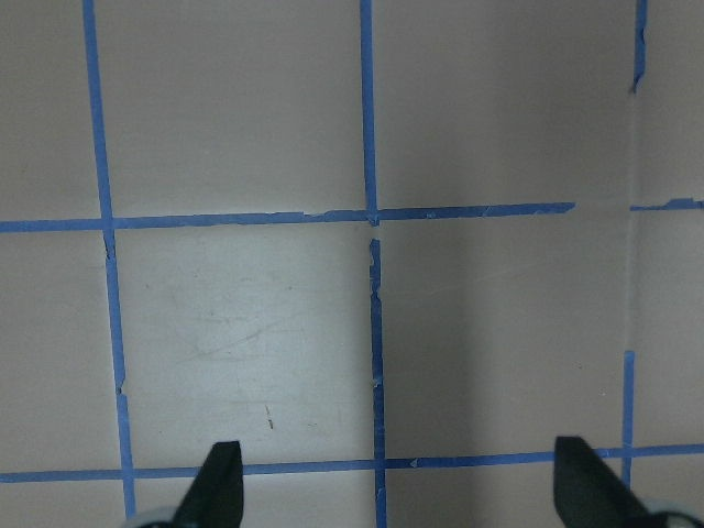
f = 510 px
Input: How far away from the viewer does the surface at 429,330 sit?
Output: 19 inches.
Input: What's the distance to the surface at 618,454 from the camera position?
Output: 20 inches.
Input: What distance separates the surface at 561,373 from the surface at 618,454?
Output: 4 inches.
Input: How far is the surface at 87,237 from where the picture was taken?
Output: 18 inches.
